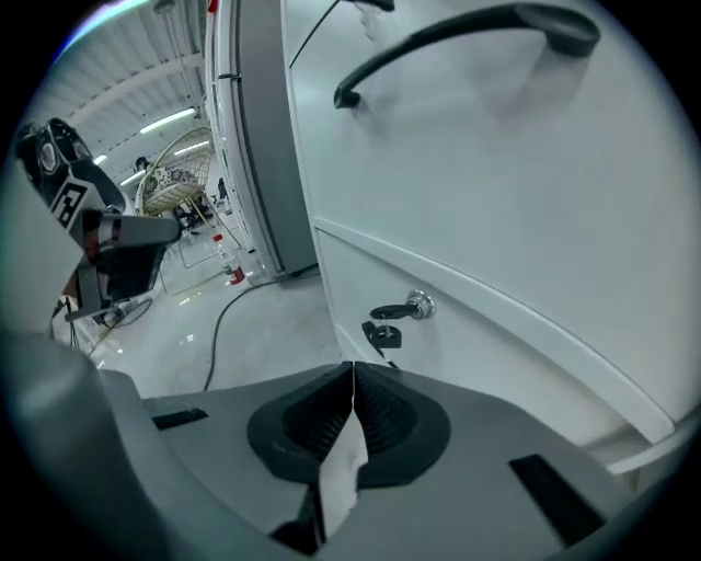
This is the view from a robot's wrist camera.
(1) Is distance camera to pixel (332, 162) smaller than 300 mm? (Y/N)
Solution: Y
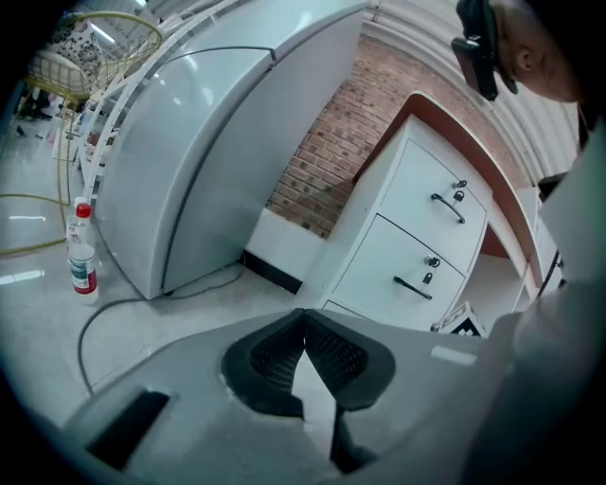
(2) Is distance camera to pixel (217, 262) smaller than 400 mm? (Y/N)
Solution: N
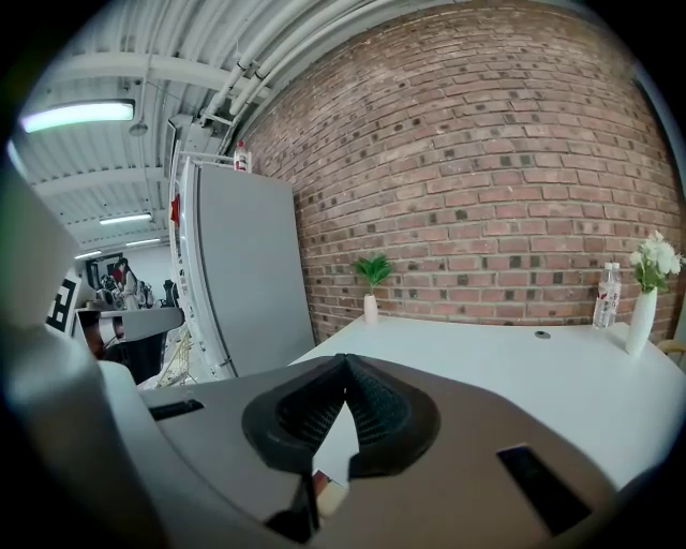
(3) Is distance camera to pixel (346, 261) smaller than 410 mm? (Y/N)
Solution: N
